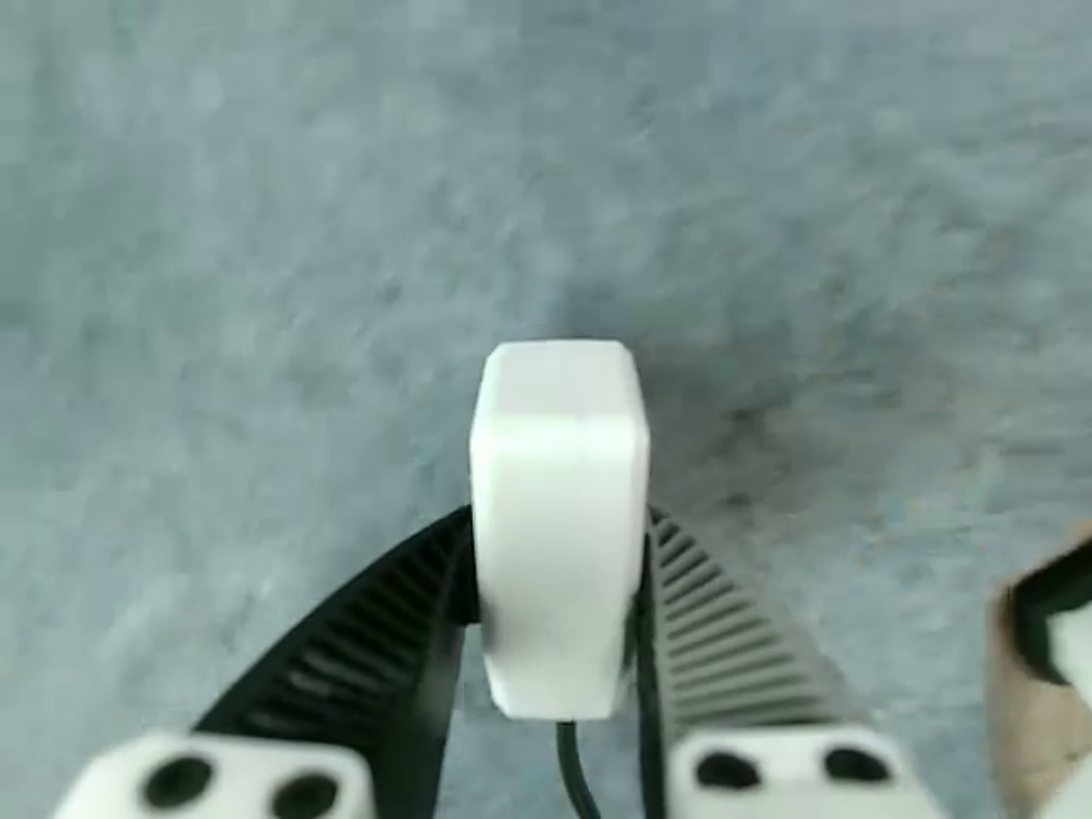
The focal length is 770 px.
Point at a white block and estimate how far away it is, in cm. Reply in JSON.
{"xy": [558, 435], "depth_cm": 9.2}
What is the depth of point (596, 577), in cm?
10.1
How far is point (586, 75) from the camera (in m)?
0.100
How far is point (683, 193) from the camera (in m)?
0.105
